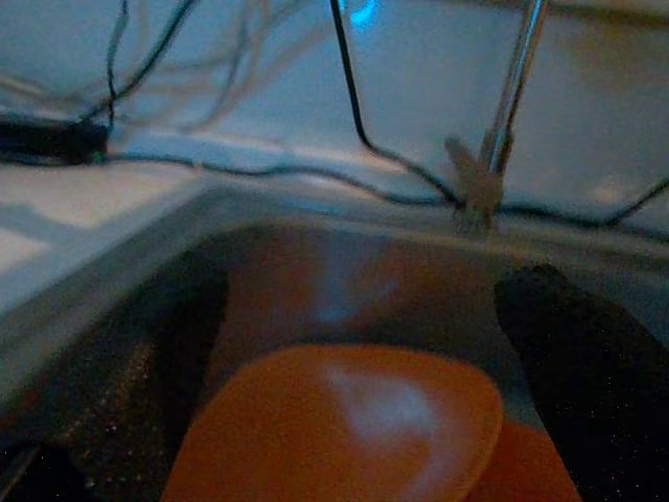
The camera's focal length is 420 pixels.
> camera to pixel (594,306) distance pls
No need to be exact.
8 centimeters
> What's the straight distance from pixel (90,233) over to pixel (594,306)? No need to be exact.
30 centimeters
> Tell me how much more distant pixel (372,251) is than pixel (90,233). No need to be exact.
8 centimeters
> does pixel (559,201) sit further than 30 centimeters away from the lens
yes
